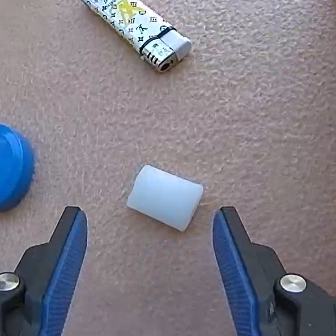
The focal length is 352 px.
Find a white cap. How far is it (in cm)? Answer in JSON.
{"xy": [165, 198], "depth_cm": 15.5}
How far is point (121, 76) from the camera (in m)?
0.188
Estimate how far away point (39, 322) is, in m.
0.068
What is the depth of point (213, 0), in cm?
18.8
